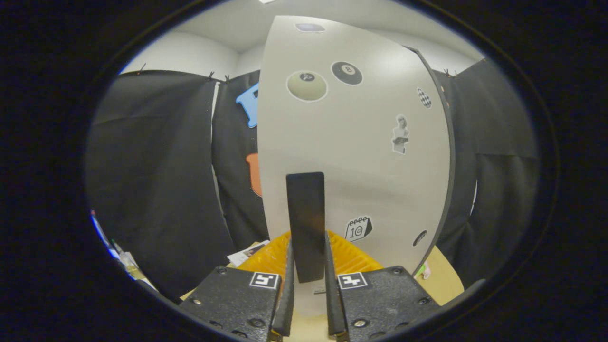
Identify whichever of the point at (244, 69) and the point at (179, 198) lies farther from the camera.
point at (244, 69)
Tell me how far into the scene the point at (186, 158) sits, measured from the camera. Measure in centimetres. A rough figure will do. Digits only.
81
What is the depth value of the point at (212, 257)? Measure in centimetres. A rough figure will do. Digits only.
92
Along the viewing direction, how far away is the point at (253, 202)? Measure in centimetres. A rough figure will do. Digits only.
100
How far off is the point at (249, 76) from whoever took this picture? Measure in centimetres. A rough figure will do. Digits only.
87
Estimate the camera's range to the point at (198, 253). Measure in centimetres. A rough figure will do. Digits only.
83
